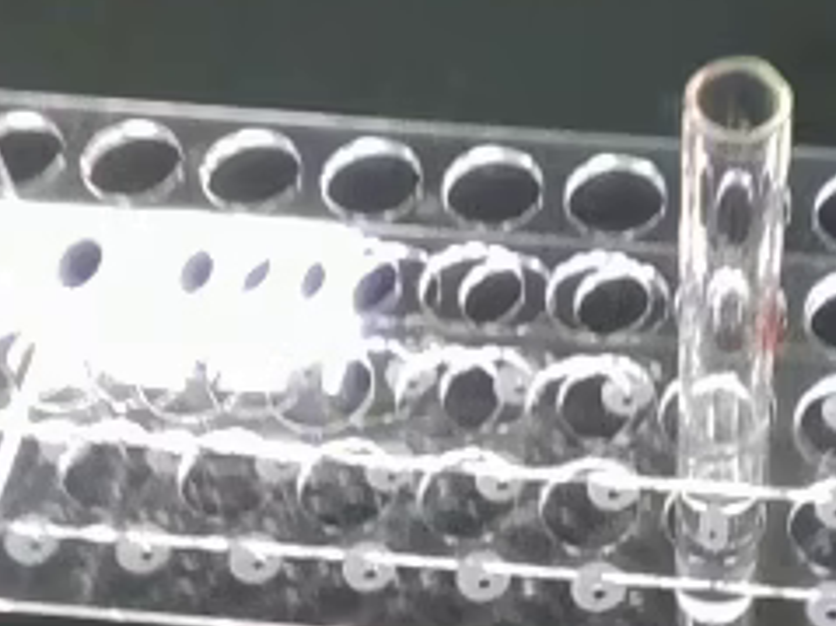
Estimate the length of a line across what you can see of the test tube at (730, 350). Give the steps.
Actual size ~ 1.7 cm
Opposite edges: (678, 349), (776, 352)
Size in pixels = sqrt((776 - 678)**2 + (352 - 349)**2) = 98 px
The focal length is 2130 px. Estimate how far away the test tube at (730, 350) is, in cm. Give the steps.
Distance = focal length * actual size / size in pixels = 2130 * 1.7 / 98 = 36.9 cm
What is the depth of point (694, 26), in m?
0.531
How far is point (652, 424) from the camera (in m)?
0.395
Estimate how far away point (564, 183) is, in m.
0.424
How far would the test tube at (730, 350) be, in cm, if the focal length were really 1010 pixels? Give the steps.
Distance = focal length * actual size / size in pixels = 1010 * 1.7 / 98 = 17.5 cm
